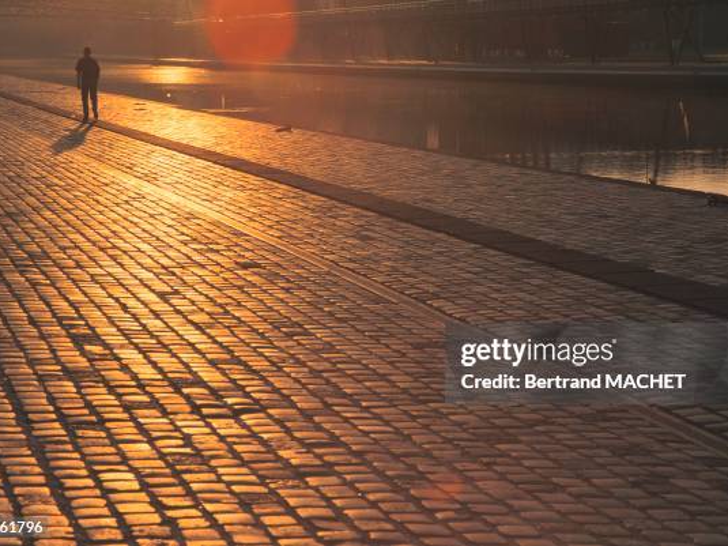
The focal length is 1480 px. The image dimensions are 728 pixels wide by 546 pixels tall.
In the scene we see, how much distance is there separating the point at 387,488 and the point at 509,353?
2753mm

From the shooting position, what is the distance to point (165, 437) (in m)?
6.92

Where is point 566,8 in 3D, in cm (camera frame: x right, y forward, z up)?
(915, 6678, 1192)

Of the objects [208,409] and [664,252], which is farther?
[664,252]

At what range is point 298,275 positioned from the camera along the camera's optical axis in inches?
459

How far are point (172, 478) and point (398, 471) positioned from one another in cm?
97

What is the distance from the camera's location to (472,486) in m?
6.19

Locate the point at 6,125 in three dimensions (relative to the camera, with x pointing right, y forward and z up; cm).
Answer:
(-759, 3144, 312)

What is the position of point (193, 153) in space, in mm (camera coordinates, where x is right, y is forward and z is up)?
(-2722, 23699, 1916)

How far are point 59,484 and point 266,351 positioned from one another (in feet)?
9.08

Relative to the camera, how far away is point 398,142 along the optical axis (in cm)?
2715

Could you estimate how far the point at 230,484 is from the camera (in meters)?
6.22

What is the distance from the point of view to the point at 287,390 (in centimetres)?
786

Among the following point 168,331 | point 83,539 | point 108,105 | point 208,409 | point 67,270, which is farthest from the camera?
point 108,105

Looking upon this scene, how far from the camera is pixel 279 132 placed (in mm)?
28788

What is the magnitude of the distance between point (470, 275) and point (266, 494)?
18.5 feet

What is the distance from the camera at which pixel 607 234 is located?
13.8 metres

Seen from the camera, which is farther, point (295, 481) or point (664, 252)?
point (664, 252)

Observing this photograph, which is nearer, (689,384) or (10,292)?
(689,384)

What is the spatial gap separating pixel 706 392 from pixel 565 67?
5676 cm

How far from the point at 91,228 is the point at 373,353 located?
21.5 feet

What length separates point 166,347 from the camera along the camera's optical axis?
29.4 feet

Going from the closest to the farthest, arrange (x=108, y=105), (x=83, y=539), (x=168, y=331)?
(x=83, y=539), (x=168, y=331), (x=108, y=105)
